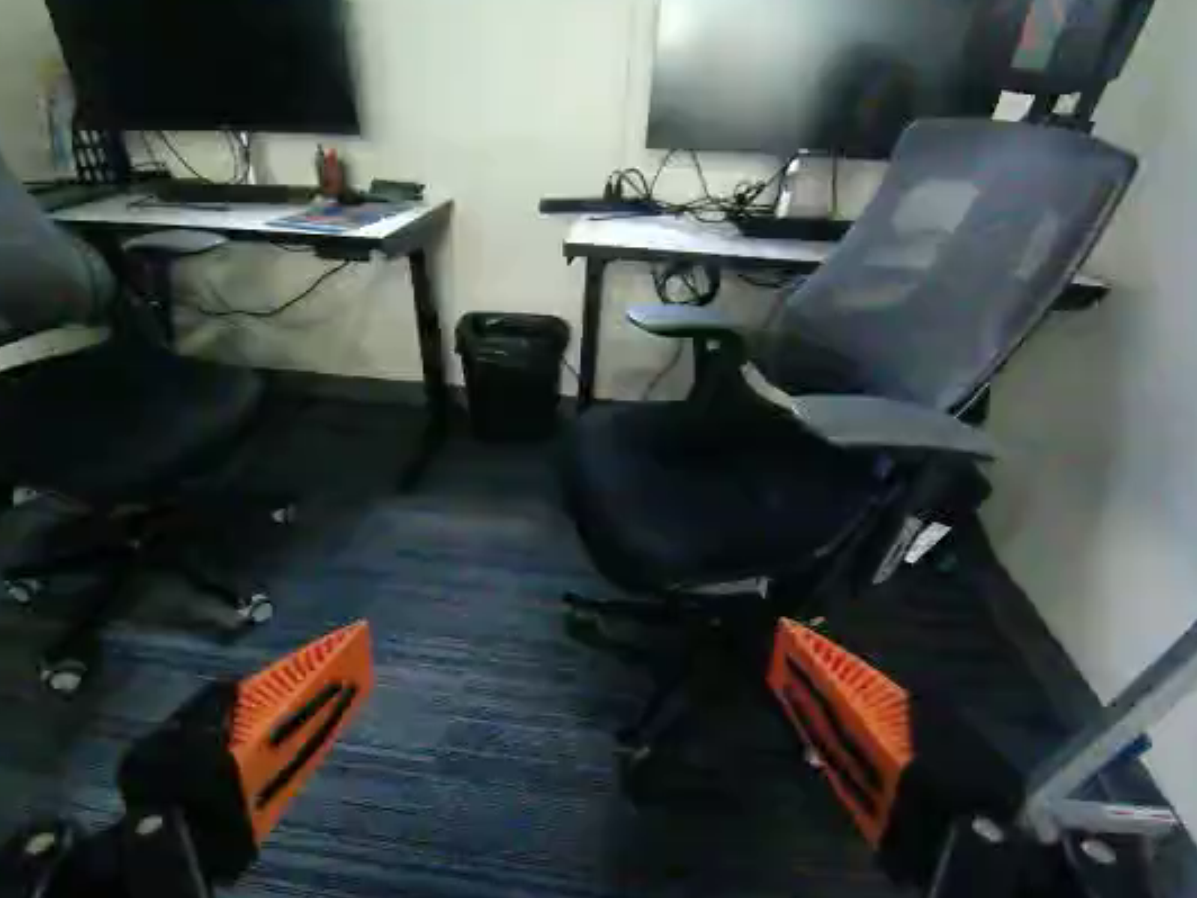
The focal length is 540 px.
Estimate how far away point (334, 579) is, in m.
1.42
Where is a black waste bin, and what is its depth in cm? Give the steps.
Position in the image: (511, 374)
Edges: (508, 442), (513, 314)
Size in pixels = √((513 - 508)² + (442 - 314)²) = 128 px
True size ≈ 45.0 cm
Distance from the camera = focal length × true size / size in pixels = 540 × 45.0 / 128 = 189.8 cm
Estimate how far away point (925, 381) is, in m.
0.73
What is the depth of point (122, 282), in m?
1.17
